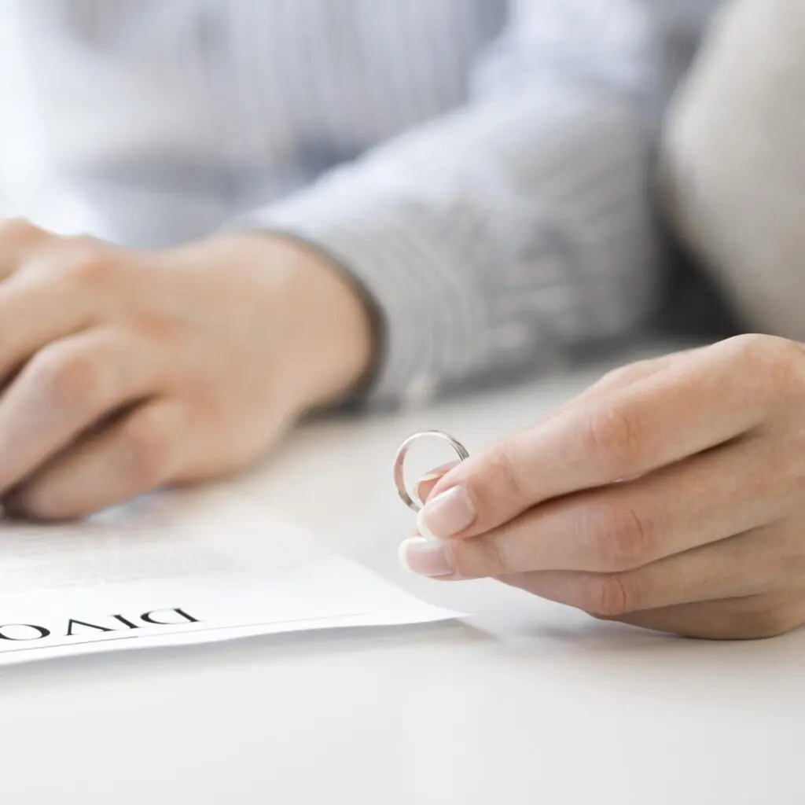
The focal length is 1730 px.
(1) Find the distance between pixel (781, 255) and the camera. Report lengths in cm.
Solution: roughly 57.1 centimeters
(2) How far is the silver wedding ring from where the picture was taken? Report lengths in cm.
Solution: roughly 43.9 centimeters
(3) For this image, is the camera closer to pixel (304, 498) or not, when compared with pixel (163, 612)? Write 1 for yes and 0 for no.
Solution: 0
